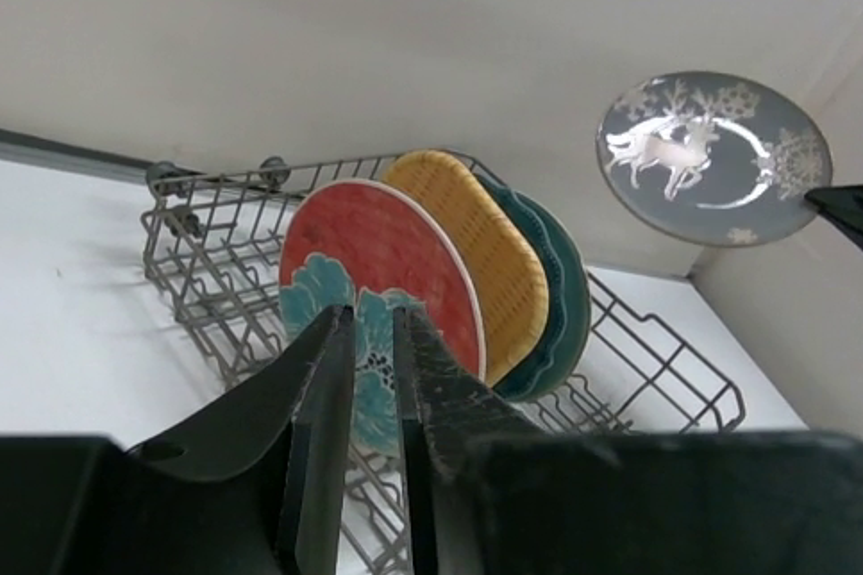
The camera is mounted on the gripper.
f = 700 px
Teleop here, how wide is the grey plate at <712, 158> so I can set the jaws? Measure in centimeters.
18.9

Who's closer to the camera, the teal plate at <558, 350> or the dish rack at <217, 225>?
teal plate

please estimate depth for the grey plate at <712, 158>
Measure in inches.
25.1

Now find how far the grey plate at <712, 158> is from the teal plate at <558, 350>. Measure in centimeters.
24.1

